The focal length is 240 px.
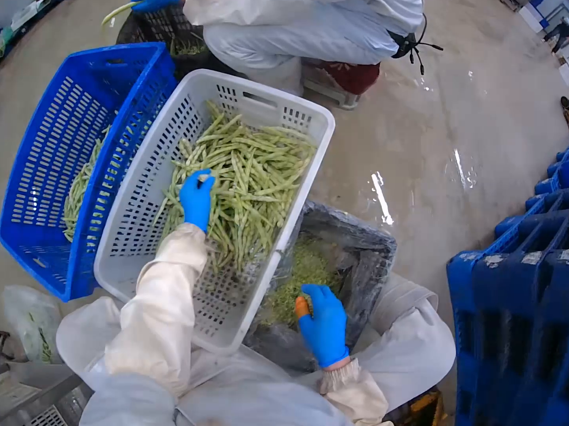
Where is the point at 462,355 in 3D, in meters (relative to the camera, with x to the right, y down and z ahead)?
(0.708, 0.538, 0.629)

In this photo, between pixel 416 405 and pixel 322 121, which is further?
pixel 416 405

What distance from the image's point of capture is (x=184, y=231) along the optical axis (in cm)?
41.7

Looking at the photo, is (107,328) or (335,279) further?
(335,279)

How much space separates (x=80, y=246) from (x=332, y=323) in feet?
1.677

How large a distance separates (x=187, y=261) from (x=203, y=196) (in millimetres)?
136

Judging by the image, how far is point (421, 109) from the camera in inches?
31.42

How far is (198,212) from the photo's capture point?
43.8cm

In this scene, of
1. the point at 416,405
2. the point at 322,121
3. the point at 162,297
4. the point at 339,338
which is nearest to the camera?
the point at 162,297

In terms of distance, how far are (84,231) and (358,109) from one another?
35.96 inches

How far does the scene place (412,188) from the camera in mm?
781

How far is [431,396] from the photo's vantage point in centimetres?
56.1

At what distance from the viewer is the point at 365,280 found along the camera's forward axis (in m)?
0.585

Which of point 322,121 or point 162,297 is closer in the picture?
point 162,297

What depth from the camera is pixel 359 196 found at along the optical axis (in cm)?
78.1

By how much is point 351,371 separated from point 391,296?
248 mm

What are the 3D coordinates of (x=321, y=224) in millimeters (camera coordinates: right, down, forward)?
(97, 31, 639)

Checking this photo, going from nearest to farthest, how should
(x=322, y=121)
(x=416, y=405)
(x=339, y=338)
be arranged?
1. (x=339, y=338)
2. (x=322, y=121)
3. (x=416, y=405)

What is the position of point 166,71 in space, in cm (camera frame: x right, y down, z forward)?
(-29.1, -36.4, 48.2)

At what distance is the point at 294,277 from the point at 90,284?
553 mm

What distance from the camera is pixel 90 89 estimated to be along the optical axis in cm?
61.9

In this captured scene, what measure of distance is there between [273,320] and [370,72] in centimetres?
81.4

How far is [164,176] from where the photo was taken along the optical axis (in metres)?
0.602
